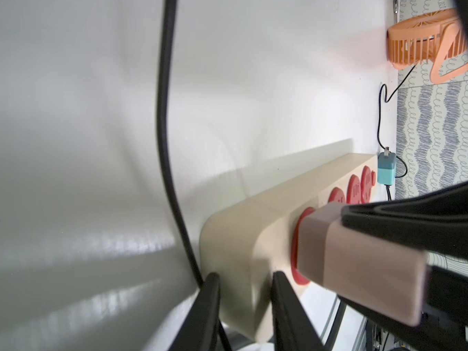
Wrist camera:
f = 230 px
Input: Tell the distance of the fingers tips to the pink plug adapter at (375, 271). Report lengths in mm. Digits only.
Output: 49
